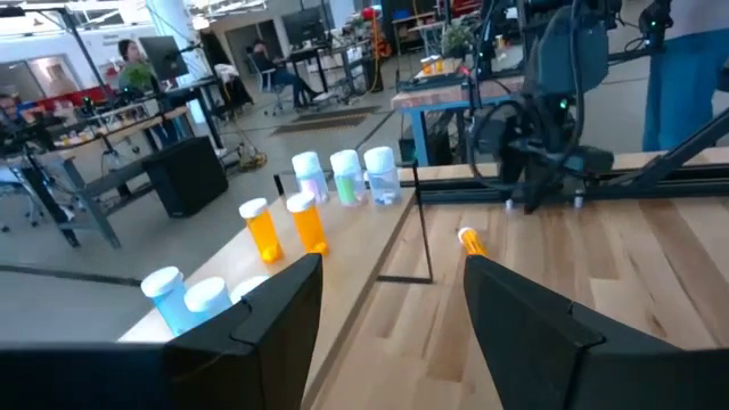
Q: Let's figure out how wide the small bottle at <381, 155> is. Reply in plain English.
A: Side to side, the width of the small bottle at <381, 155> is about 0.034 m.
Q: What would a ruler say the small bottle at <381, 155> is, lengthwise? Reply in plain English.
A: The longest side of the small bottle at <381, 155> is approximately 0.067 m.
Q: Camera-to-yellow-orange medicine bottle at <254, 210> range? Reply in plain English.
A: Along the camera's viewing axis, the yellow-orange medicine bottle at <254, 210> is 0.351 m out.
